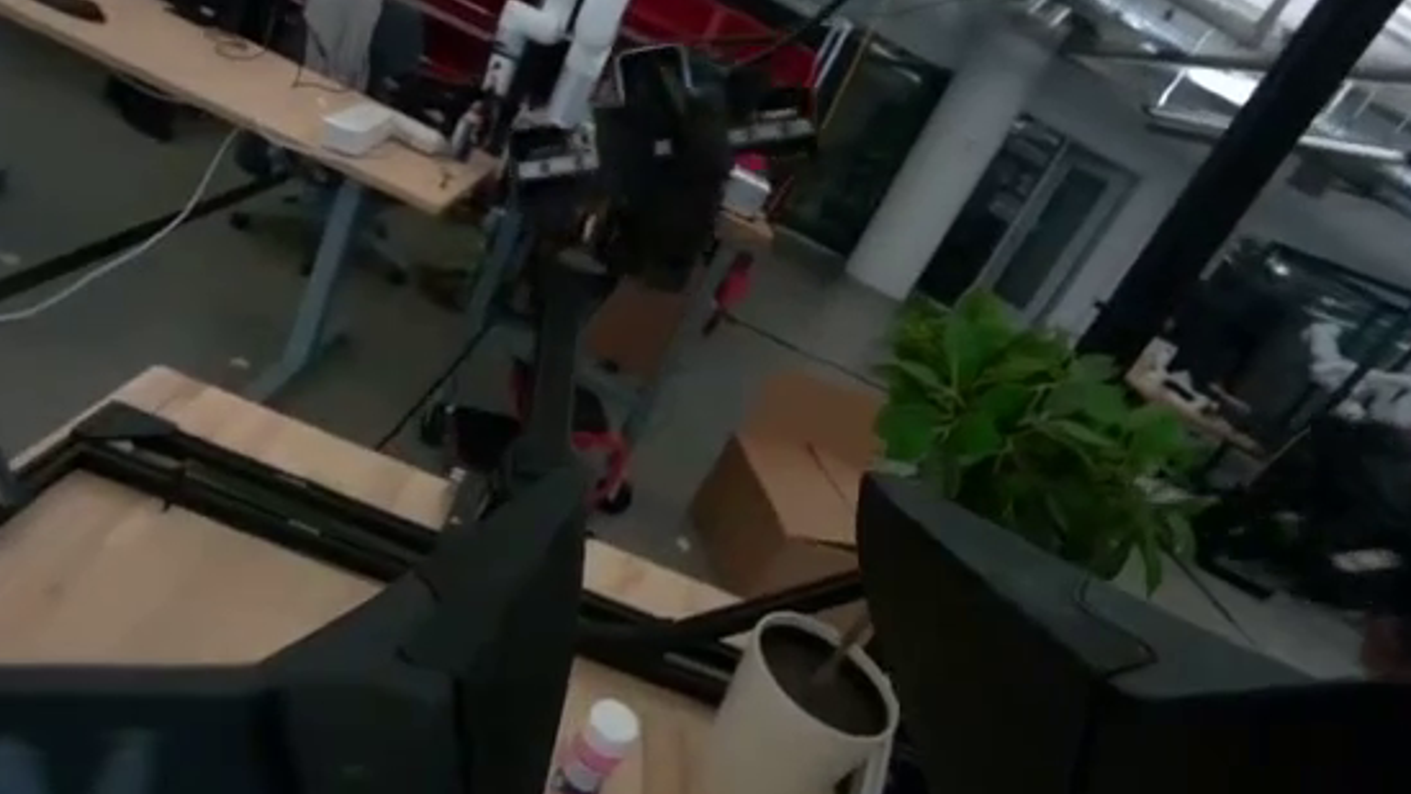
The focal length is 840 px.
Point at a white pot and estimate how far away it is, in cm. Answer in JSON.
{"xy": [782, 759], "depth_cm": 64.7}
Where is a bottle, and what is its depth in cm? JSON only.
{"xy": [610, 733], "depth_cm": 60.5}
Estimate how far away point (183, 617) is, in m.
0.438
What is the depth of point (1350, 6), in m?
0.552
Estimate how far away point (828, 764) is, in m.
0.639
